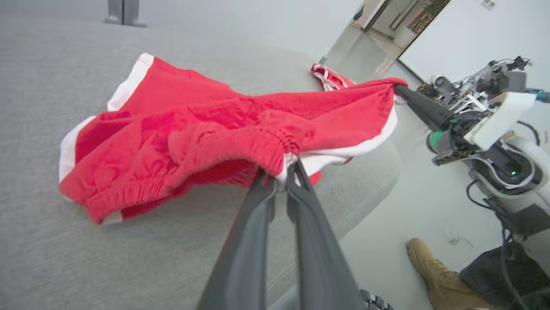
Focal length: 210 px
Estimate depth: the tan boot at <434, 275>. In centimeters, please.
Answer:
75.3
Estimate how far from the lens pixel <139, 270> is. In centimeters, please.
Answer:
18.2
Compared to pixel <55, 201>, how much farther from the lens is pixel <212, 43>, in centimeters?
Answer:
28.7
